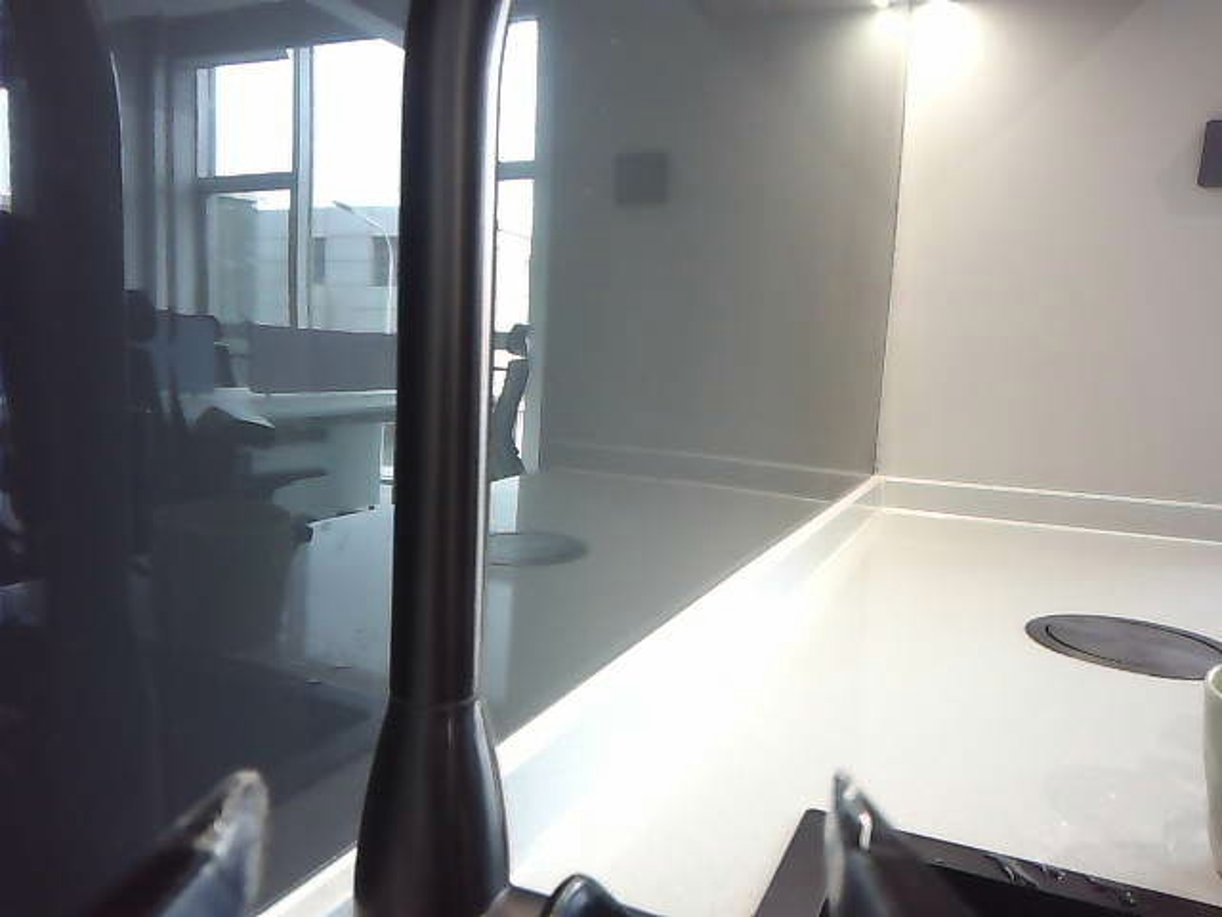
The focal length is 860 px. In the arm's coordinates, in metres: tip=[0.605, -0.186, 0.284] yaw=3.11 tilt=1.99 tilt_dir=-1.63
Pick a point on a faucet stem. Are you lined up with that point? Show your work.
Faucet stem: at (445, 480)
Going straight down, the gripper lands: below the image
Gap right in the image ≈ -0.034 m
Gap up in the image ≈ 0.118 m
Image right, in the arm's axes = (cos(yaw), sin(yaw)) = (cos(3.11), sin(3.11)) = (-1.000, 0.032)
Image up, in the arm's axes = (-sin(yaw), cos(yaw)) = (-0.032, -1.000)
Move = gap right × image right + gap up × image up = -0.034 × (-1.000, 0.032) + 0.118 × (-0.032, -1.000) = (0.030, -0.119) m
Target = tip + move = (0.605, -0.186) + (0.030, -0.119) = (0.635, -0.305) m
Distance to move = √(0.030² + (-0.119)²) = 0.123 m
Lined up (within 0.02 m)? 0.123 ≥ 0.02, so no
